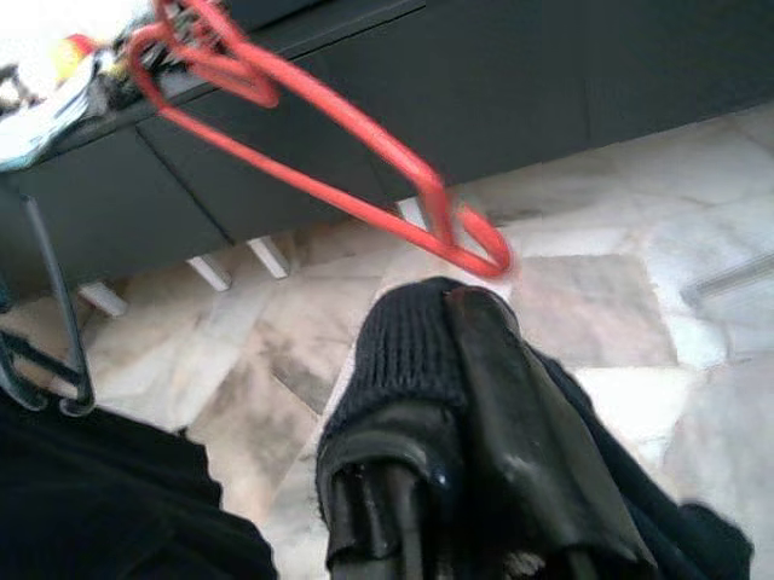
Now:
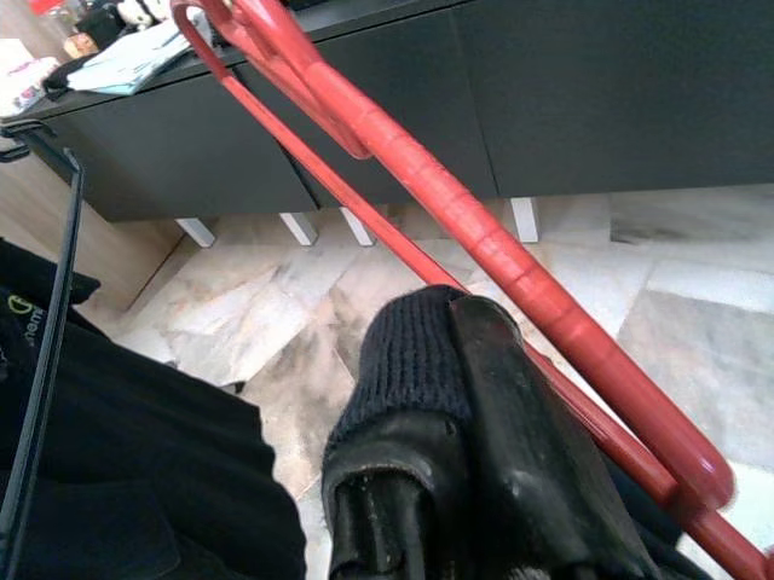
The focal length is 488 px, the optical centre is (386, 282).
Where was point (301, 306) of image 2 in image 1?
[229, 344]
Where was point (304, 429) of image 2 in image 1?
[256, 451]
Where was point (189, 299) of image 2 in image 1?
[111, 367]
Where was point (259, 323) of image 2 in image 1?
[190, 370]
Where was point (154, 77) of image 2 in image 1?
[52, 147]
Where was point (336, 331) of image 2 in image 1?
[269, 357]
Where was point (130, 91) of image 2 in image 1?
[26, 163]
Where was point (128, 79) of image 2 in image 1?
[25, 151]
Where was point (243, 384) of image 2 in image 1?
[186, 429]
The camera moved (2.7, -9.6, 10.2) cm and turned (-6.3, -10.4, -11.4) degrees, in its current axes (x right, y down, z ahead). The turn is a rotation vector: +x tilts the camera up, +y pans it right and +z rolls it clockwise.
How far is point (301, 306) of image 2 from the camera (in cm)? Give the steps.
In image 1: (229, 344)
Lens distortion: small
With the camera's turn undone = (229, 344) rotated by (6.3, 10.4, 11.4) degrees = (319, 267)
Disparity in y = 267 - 306 = -39 px
Pixels from centre = 267 - 282 = -15 px
Depth = (focal length * move down - pixels from centre * move ahead) / disparity = (488 * (-9.6) - (-15) * 10.2) / (-39) = (-4684.8 - (-153)) / (-39) = -4531.8 / (-39) = 116.2 cm
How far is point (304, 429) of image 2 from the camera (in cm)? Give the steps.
In image 1: (256, 451)
Lens distortion: small
With the camera's turn undone = (256, 451) rotated by (6.3, 10.4, 11.4) degrees = (326, 370)
Disparity in y = 370 - 429 = -59 px
Pixels from centre = 370 - 282 = 88 px
Depth = (focal length * move down - pixels from centre * move ahead) / disparity = (488 * (-9.6) - 88 * 10.2) / (-59) = (-4684.8 - 897.6) / (-59) = -5582.4 / (-59) = 94.6 cm
